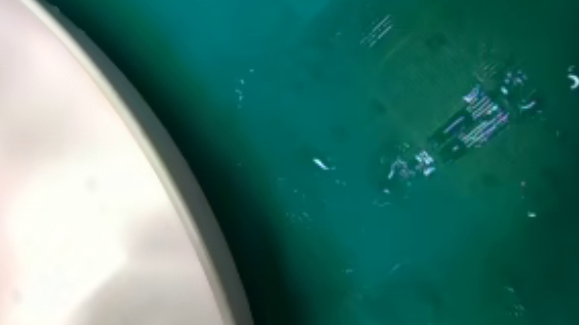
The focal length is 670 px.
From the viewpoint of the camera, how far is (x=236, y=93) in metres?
0.108

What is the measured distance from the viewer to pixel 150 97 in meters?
0.114

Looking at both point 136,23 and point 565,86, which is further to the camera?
point 136,23

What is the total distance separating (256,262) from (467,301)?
0.035m

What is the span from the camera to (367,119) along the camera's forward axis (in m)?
0.101

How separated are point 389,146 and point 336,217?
1.4 centimetres

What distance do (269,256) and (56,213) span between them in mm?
43

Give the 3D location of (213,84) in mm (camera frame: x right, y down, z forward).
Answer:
(-12, -13, 109)

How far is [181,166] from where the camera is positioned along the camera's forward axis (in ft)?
0.358

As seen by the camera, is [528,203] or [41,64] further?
[41,64]

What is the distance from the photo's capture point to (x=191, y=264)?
4.52 inches

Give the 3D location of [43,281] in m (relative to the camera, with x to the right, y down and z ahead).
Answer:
(-0.049, 0.024, 0.128)

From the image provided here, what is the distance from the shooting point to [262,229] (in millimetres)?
110

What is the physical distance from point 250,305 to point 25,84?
5.8 centimetres

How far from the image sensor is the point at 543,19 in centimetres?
9.0

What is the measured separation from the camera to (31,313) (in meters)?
0.131

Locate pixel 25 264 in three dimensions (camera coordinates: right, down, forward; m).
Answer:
(-0.053, 0.020, 0.129)

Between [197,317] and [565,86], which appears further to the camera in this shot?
[197,317]

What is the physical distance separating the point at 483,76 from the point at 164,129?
51 millimetres

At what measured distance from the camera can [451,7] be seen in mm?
94
